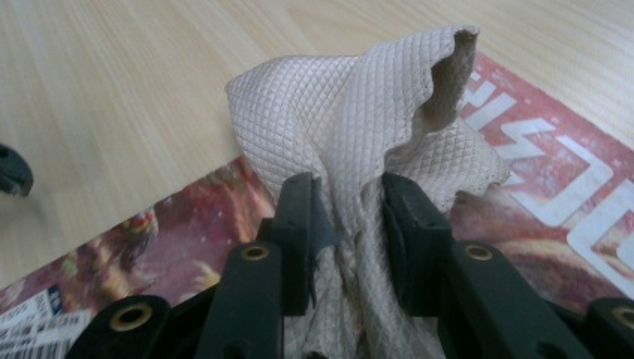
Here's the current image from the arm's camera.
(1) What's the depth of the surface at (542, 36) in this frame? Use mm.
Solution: 175
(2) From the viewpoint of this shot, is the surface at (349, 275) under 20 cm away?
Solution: yes
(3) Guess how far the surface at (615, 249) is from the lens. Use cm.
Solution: 10.8
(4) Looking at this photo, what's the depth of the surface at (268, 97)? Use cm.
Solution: 9.8
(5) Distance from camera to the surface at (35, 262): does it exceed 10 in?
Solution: no
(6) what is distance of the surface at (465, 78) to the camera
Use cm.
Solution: 9.4
